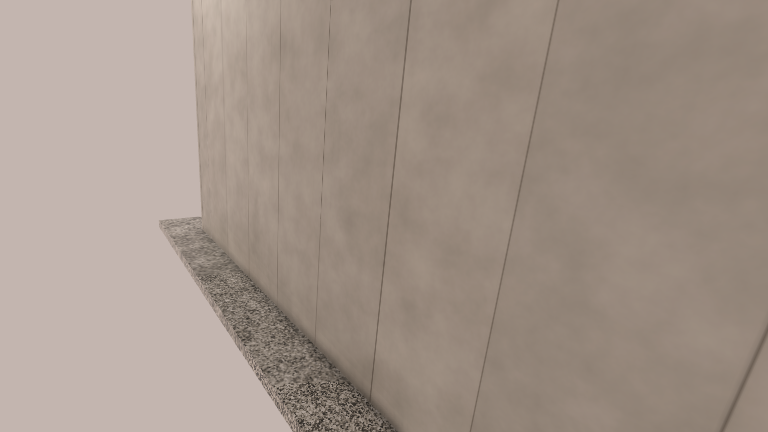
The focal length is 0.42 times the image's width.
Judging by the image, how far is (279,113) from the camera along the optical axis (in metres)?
1.156

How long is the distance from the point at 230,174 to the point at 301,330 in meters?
0.862

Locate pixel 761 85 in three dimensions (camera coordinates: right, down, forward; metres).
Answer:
(0.388, -0.134, 0.341)

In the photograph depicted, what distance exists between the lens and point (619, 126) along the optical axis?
1.425 feet

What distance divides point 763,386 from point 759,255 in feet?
0.474

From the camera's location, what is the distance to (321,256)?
1.043 m

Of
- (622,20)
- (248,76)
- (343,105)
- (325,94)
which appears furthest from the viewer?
(248,76)

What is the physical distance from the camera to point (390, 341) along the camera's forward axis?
0.832 metres

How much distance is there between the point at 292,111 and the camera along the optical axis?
3.560ft

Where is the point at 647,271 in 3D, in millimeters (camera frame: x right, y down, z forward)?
(340, 72, 428)

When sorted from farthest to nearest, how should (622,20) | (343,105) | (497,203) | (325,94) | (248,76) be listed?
(248,76), (325,94), (343,105), (497,203), (622,20)

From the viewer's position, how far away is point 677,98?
390 millimetres

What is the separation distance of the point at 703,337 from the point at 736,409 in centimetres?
8.2

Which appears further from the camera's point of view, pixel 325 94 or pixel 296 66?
pixel 296 66

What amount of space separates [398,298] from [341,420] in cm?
37.0

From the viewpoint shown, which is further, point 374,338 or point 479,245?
point 374,338

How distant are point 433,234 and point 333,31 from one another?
603mm

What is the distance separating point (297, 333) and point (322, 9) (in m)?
1.034

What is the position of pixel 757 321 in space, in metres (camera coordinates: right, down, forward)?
(0.405, 0.114, 0.361)

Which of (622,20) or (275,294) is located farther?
(275,294)

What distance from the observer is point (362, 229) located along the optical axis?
87.0 cm

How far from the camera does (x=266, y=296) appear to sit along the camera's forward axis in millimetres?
1416

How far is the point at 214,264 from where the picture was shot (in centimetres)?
166.2
